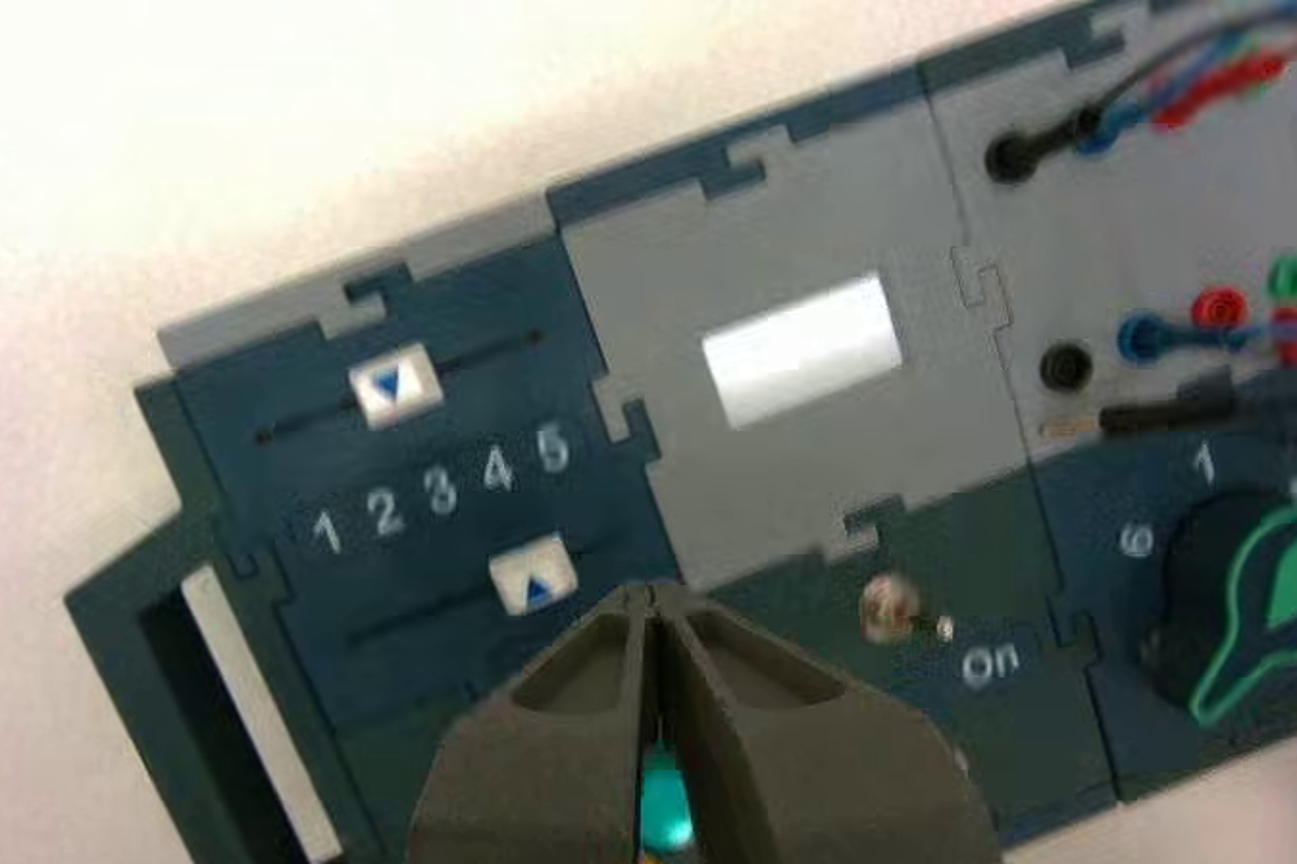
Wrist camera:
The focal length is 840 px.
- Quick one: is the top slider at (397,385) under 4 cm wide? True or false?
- true
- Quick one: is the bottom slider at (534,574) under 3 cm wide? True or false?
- true
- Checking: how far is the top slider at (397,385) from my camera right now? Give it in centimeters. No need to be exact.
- It's 19 cm away.
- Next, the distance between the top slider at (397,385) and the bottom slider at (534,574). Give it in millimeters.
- Around 55 mm.
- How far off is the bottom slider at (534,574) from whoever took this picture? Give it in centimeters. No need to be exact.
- Roughly 20 cm from the viewpoint.
